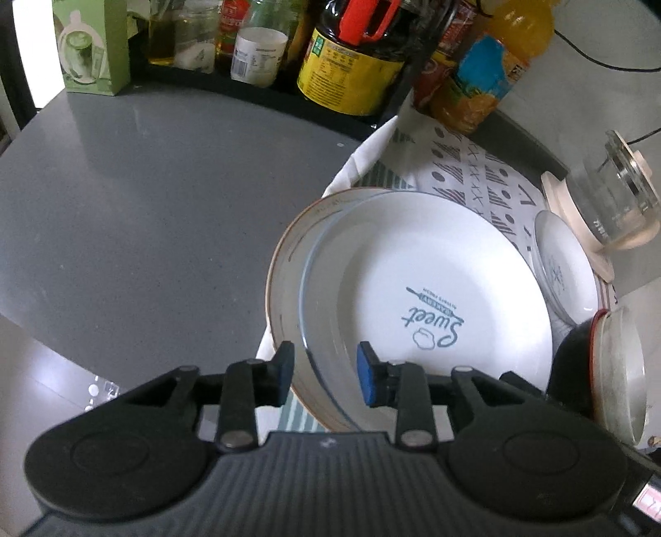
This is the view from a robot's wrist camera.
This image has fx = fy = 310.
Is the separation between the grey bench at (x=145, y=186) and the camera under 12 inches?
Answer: yes
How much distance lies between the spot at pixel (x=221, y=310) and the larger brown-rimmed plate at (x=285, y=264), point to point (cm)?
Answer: 6.4 centimetres
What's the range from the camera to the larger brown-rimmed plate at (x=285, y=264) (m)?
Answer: 0.183 metres
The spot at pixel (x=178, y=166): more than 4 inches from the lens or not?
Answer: yes
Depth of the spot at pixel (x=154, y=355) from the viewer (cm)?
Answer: 18.2 centimetres
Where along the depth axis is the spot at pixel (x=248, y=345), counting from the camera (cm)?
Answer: 20.6 centimetres
